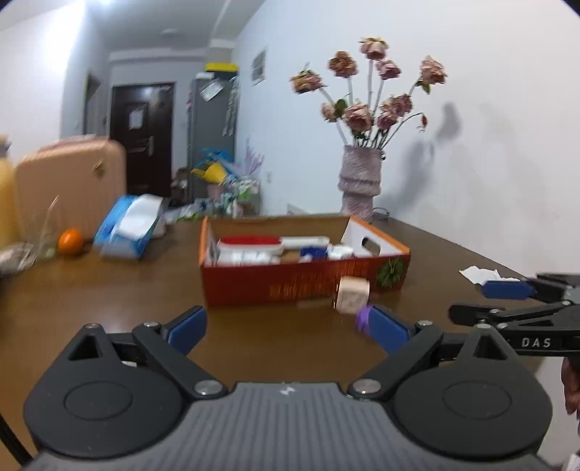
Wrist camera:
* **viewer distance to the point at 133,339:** 0.08 m
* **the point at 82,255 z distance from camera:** 0.47 m
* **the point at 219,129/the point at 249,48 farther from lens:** the point at 219,129
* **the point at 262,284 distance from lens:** 0.36 m
